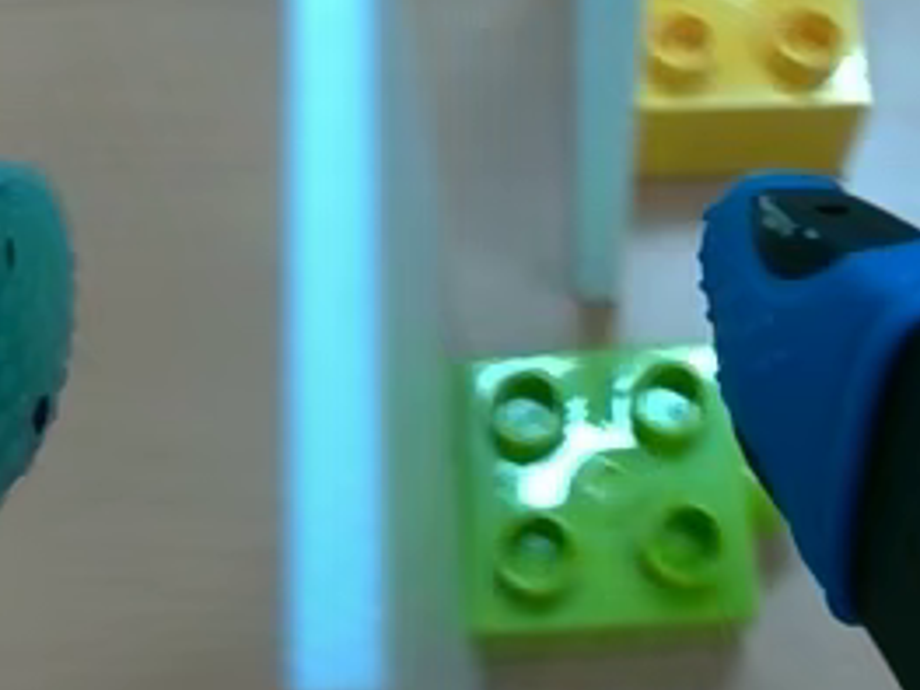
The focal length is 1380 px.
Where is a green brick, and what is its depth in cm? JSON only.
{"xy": [599, 492], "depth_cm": 16.0}
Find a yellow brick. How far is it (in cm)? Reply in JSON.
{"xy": [746, 8], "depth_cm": 18.2}
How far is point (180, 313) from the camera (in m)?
0.196
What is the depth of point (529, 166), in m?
0.201
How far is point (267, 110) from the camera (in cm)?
20.9
